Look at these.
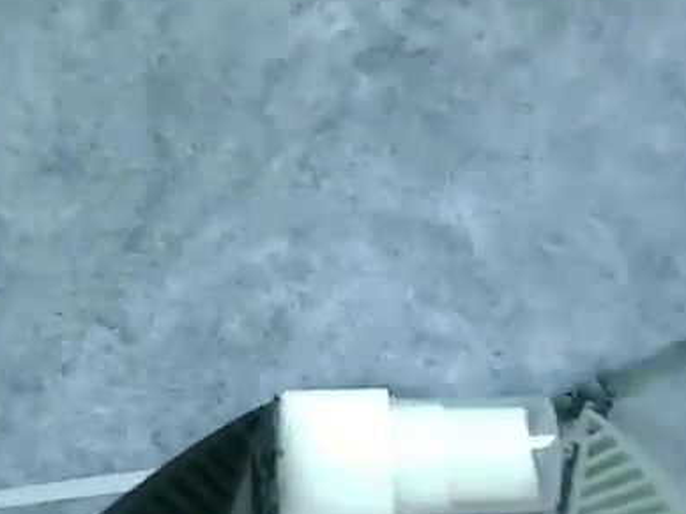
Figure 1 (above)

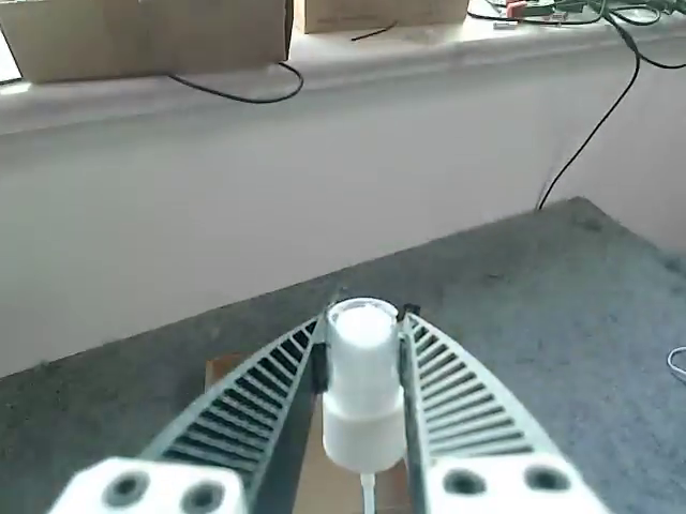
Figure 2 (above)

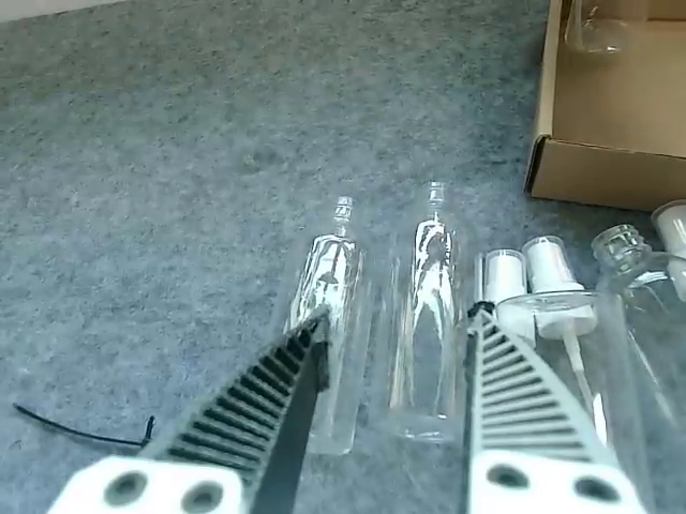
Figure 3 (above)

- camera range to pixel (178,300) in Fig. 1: 13.2cm
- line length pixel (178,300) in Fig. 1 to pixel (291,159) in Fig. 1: 3.2cm
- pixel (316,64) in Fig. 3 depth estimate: 32.7cm
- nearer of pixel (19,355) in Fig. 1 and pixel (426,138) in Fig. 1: pixel (426,138) in Fig. 1
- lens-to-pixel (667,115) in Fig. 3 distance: 25.8cm
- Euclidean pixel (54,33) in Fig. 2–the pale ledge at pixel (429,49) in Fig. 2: 30.6cm
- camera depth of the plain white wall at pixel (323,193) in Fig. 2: 52.6cm
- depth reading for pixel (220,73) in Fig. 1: 11.7cm
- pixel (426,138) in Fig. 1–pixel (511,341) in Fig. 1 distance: 3.5cm
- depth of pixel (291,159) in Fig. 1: 12.1cm
